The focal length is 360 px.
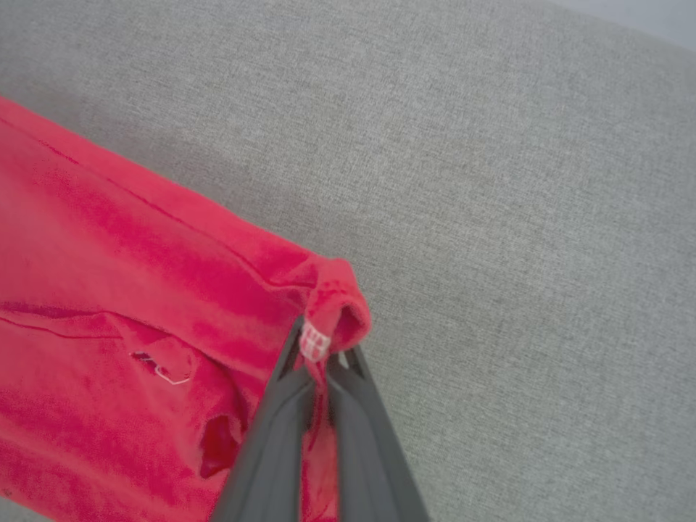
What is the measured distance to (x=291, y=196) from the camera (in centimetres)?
20.0

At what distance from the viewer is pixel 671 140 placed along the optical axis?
0.764 ft

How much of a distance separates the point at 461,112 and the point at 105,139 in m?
0.212

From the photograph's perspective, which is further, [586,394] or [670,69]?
[670,69]

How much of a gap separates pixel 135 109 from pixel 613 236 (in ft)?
0.937

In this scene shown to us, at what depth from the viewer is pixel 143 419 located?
0.166m

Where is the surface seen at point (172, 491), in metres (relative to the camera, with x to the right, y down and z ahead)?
(-0.083, 0.109, 0.161)

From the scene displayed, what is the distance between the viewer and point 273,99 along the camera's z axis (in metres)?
0.212

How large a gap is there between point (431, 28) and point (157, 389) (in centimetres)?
26.5

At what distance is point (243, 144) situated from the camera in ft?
0.669

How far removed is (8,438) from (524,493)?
0.856 ft

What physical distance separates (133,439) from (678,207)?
1.057ft

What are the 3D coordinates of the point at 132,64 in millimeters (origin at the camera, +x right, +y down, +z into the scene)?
(-135, -124, 211)

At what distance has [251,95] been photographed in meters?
0.211

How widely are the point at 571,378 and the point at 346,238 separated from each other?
135 mm

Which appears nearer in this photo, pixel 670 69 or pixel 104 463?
pixel 104 463

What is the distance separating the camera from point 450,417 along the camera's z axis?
0.187m

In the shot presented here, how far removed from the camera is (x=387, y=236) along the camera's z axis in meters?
0.200

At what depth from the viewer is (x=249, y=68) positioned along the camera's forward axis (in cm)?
21.5

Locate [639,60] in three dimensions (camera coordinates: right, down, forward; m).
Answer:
(0.189, -0.130, 0.246)

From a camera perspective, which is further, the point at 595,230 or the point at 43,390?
the point at 595,230
